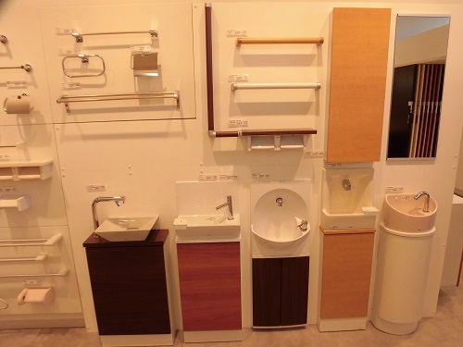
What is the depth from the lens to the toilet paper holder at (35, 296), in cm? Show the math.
Opposite edges: (17, 297), (53, 294)
True size parallel to the image plane ~ 23.1 cm
Size in the image = sqrt((53 - 17)**2 + (297 - 294)**2) = 36 px
Focal length ~ 320 px
Distance = focal length * true size / size in the image = 320 * 23.1 / 36 = 205.3 cm
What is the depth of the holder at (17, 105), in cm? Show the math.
Opposite edges: (2, 106), (32, 107)
True size parallel to the image plane ~ 16.1 cm
Size in the image = sqrt((32 - 2)**2 + (107 - 106)**2) = 30 px
Distance = focal length * true size / size in the image = 320 * 16.1 / 30 = 171.7 cm
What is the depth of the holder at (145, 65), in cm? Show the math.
Opposite edges: (131, 65), (160, 65)
True size parallel to the image plane ~ 15.6 cm
Size in the image = 160 - 131 = 29 px
Distance = focal length * true size / size in the image = 320 * 15.6 / 29 = 172.1 cm
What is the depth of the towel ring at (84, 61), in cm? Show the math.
Opposite edges: (61, 66), (105, 64)
True size parallel to the image plane ~ 24.4 cm
Size in the image = sqrt((105 - 61)**2 + (66 - 64)**2) = 44 px
Distance = focal length * true size / size in the image = 320 * 24.4 / 44 = 177.5 cm
